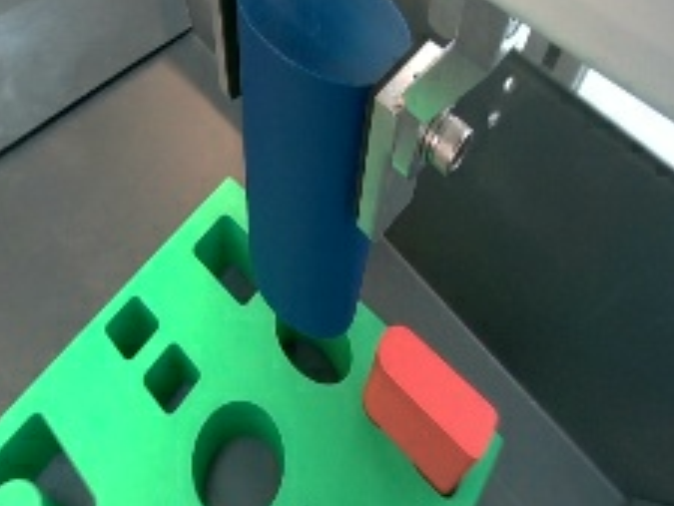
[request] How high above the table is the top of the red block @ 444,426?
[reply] Around 10.0 cm
